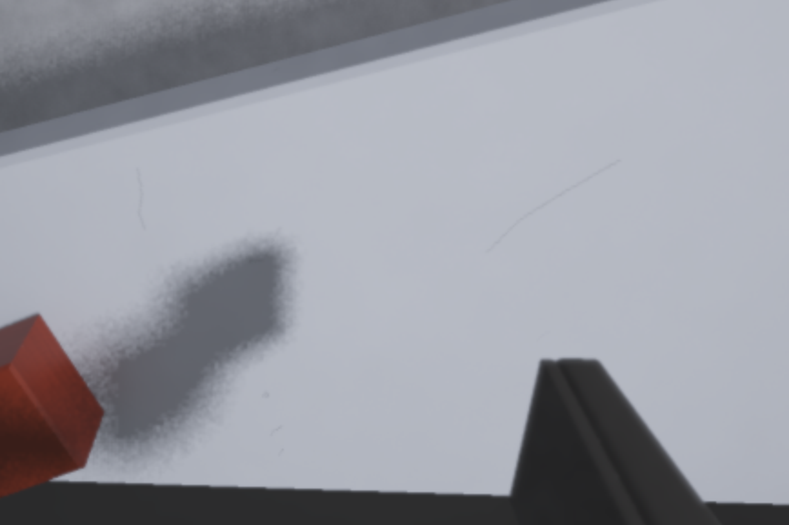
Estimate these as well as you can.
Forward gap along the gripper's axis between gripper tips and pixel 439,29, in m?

That'd be 0.092 m.

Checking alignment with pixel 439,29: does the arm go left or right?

Going by the photo, right.

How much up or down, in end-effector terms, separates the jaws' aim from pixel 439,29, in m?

Go 0.034 m up.

